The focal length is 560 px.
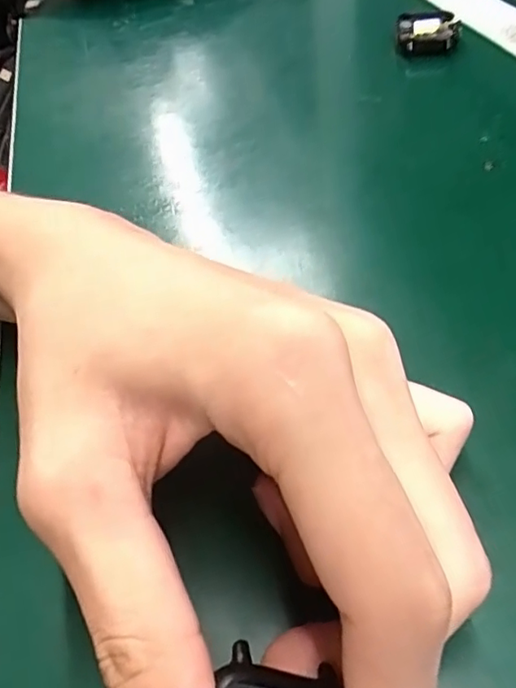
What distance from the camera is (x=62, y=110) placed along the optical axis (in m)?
0.354

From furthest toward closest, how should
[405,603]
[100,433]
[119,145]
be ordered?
[119,145], [100,433], [405,603]

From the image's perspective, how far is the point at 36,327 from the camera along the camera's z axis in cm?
13.8

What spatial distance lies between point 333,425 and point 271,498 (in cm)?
5.2

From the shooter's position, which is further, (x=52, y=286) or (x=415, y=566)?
(x=52, y=286)

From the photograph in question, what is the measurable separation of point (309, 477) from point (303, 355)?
0.021 metres

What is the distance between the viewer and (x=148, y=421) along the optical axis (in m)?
0.120

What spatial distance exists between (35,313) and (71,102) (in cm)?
26.4

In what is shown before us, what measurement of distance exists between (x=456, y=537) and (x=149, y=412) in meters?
0.068

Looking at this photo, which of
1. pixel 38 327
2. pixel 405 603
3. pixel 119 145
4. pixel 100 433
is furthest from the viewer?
pixel 119 145

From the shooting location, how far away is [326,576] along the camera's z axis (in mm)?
97

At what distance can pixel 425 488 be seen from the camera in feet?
0.371

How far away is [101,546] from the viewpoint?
10.8cm

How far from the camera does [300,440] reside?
0.320 ft

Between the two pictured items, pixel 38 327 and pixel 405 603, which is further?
pixel 38 327

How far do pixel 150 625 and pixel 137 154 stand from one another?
11.30 inches

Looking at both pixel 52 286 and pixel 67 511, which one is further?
pixel 52 286

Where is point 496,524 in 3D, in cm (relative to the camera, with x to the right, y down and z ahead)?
(6.3, 4.8, 14.8)

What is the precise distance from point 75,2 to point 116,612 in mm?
557

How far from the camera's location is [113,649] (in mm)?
103

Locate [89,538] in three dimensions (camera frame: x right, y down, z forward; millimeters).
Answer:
(-33, 38, 109)

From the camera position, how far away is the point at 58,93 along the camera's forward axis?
0.368 m

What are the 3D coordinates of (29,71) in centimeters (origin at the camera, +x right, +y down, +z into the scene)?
(-16.7, -19.9, 40.9)
